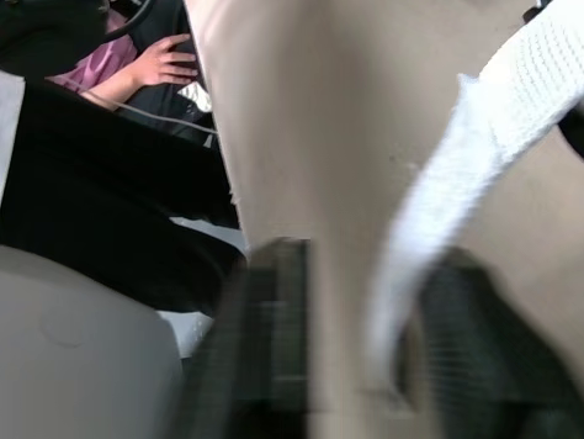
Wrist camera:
| the point at [546, 15] depth value | 2.4 inches |
| the point at [526, 35] depth value | 2.5 inches |
| the point at [121, 163] depth from viewpoint | 32.5 inches |
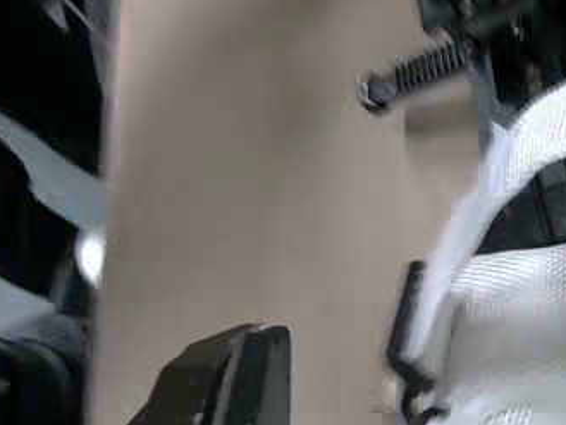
| the point at [348, 195] depth value | 9.0 inches |
| the point at [410, 398] depth value | 5.4 inches |
| the point at [198, 277] depth from viewpoint | 9.5 inches |
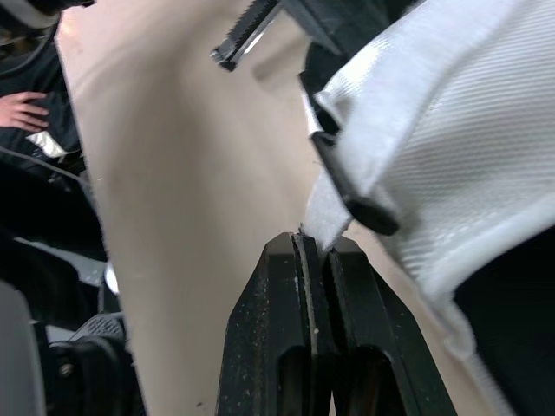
| the white woven strap @ [323, 217] depth value | 3.0 inches |
| the point at [479, 211] depth value | 2.7 inches |
| the point at [441, 222] depth from viewpoint | 2.8 inches |
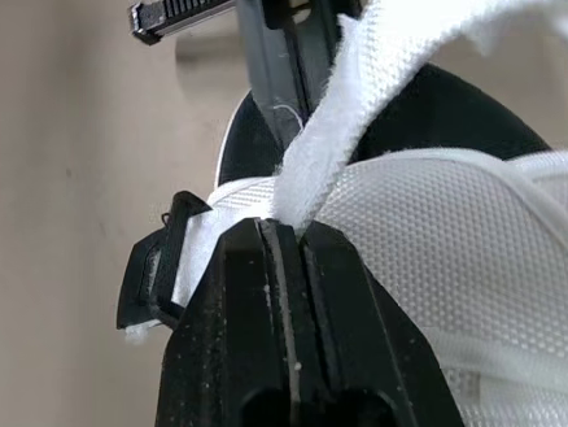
| the white hook-and-loop strap @ [401, 38] depth value | 3.1 inches |
| the point at [178, 210] depth value | 4.4 inches |
| the point at [249, 258] depth from viewpoint | 2.9 inches |
